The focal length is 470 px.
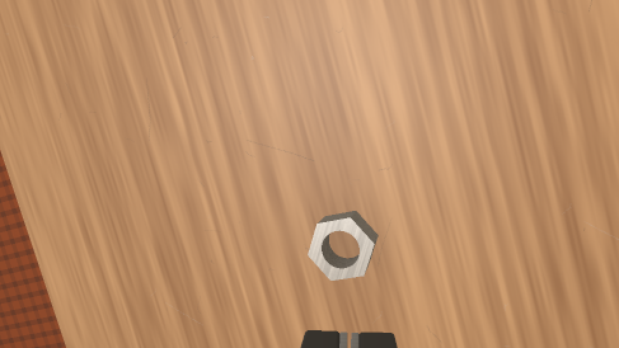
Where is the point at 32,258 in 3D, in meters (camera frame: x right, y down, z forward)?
(-0.726, 0.222, 1.284)

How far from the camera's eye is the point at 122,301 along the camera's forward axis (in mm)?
248

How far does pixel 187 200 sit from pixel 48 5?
4.52 inches

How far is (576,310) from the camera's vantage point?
0.19 m

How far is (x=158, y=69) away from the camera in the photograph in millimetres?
224

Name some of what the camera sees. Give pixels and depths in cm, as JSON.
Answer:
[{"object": "nut", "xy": [336, 262], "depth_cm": 20.5}]

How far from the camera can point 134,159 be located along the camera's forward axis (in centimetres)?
23.4

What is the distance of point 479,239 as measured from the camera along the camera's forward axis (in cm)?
19.5

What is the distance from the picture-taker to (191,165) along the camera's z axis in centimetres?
22.6

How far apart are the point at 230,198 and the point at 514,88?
133 mm

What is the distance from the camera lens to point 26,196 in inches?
10.03

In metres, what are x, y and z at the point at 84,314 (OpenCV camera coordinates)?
(-0.118, 0.074, 0.256)

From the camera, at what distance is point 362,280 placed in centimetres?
21.2

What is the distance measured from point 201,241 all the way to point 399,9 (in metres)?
0.14

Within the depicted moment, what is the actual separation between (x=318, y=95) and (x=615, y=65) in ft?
0.39
